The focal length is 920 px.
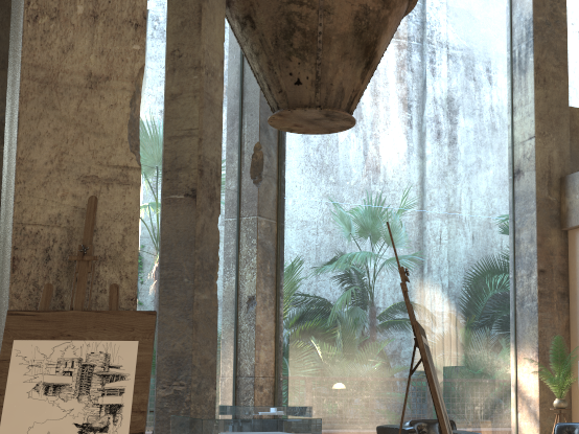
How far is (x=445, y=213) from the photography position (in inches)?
2119

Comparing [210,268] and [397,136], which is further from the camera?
[397,136]

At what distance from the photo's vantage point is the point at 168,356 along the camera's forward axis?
6.33 meters

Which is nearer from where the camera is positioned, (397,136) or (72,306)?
(72,306)

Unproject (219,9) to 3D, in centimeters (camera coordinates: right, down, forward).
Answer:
(-51, -152, 692)

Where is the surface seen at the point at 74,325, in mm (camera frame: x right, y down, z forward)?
(-979, 499, 4226)

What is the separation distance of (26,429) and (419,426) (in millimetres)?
5774

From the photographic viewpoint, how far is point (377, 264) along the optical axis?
49.0 meters

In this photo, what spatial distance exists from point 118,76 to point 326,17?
3.57 m

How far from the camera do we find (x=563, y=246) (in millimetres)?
12085

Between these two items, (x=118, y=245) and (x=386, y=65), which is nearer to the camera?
(x=118, y=245)

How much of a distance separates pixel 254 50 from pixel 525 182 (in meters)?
5.29

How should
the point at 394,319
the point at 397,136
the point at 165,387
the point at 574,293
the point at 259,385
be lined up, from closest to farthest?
the point at 165,387, the point at 259,385, the point at 574,293, the point at 394,319, the point at 397,136

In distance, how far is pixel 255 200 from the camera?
11.0 metres

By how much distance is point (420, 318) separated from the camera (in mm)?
53675

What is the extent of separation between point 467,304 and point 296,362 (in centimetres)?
1028

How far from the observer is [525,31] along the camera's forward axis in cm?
1265

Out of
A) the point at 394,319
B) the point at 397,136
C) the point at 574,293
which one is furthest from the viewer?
the point at 397,136

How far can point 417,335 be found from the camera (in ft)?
15.2

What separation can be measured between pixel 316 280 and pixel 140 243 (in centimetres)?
1111

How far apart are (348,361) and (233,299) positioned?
29.5 feet

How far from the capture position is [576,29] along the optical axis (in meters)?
58.9

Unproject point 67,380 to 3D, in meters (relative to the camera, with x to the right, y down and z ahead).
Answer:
(-0.99, 0.73, 4.11)
